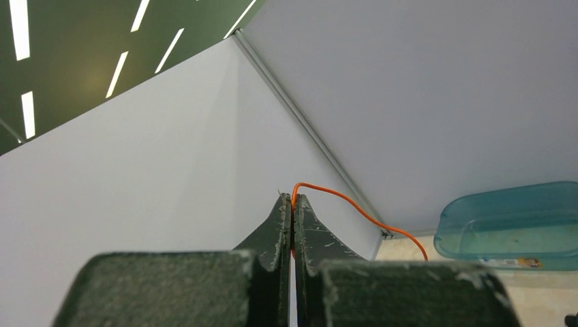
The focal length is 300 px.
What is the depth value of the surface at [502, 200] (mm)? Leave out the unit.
857
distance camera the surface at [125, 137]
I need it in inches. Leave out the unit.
27.2
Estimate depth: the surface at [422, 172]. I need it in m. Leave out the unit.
0.962
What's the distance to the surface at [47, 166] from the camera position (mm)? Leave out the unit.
582
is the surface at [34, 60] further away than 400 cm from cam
No
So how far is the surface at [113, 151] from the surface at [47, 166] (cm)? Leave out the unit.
12.2
